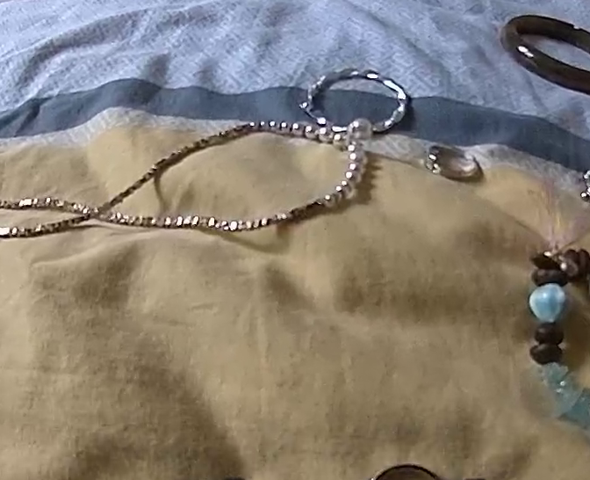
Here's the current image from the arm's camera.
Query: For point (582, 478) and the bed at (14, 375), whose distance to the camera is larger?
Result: The bed at (14, 375) sits farther back.
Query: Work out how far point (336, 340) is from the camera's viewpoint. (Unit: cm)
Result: Depth: 13.4 centimeters.
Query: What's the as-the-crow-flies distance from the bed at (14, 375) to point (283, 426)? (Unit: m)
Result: Around 0.077 meters, point to point.
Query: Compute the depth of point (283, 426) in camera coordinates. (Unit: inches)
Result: 4.7 inches or so.
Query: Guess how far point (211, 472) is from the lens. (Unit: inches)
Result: Approximately 4.5 inches.
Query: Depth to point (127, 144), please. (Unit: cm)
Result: About 20.4 centimeters from the camera.
